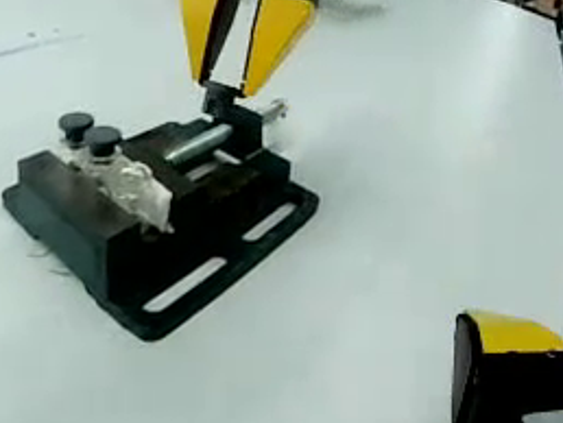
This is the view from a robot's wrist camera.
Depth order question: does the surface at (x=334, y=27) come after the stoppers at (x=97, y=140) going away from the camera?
Yes.
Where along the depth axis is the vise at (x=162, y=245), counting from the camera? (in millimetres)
About 214 millimetres.
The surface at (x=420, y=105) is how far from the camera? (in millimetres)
About 482 millimetres.
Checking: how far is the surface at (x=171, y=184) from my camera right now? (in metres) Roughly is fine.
About 0.22 metres.
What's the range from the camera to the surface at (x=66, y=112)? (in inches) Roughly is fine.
About 13 inches.
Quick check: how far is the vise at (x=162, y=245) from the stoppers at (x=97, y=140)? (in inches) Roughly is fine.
About 2 inches.
